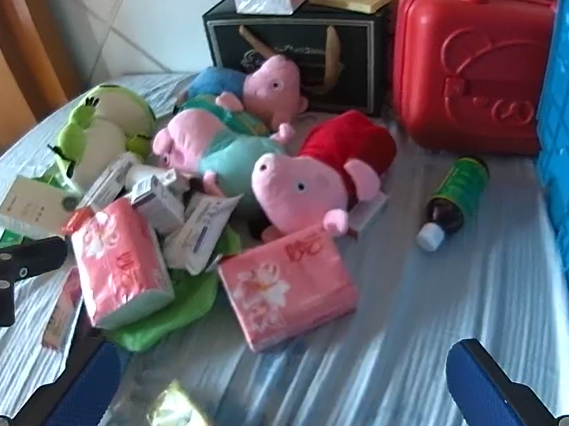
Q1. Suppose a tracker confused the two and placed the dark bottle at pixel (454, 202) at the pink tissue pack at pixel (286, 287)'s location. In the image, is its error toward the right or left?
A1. left

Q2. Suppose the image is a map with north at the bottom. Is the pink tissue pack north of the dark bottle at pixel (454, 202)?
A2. yes

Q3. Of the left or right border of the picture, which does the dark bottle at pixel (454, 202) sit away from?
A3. left

